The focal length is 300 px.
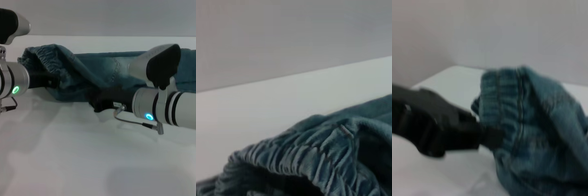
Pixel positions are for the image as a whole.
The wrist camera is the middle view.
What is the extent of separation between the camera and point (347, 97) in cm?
39.8

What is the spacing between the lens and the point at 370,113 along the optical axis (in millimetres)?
364

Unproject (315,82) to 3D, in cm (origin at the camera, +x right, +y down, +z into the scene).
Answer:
(3.0, -2.2, 41.8)

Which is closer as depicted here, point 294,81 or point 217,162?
point 217,162

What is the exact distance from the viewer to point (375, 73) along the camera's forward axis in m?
0.433

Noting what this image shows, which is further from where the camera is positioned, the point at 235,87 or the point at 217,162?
the point at 235,87

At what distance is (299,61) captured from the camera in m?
0.412

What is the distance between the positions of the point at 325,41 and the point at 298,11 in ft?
0.212

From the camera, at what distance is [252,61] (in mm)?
387

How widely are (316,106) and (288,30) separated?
0.332ft

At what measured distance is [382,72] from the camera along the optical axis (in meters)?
0.434

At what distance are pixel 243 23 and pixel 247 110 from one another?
0.348ft

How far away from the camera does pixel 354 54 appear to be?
43.5cm

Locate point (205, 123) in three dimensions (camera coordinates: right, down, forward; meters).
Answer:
(-0.104, 0.030, 0.366)

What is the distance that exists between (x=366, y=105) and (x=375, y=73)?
75 millimetres

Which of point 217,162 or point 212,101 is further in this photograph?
point 212,101

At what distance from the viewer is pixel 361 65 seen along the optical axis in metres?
0.445

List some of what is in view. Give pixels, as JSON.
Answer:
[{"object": "waist", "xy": [316, 166]}]
